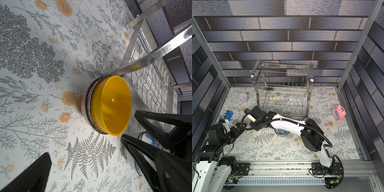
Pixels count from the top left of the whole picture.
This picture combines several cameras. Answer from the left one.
> How much left-right adjustment before the fingers are lined up with the yellow bowl at x=113, y=105? Report lengths in meters.
right: 0.027 m
> How much left-right adjustment before the fingers are lined up with the dark-patterned bowl at x=90, y=99? Report lengths in meters.
left: 0.022 m
> How far in front of the tool tip does the yellow bowl at x=113, y=105 sit along the approach axis, ignoring sideways offset? Report lengths in meters.
approx. 0.160 m
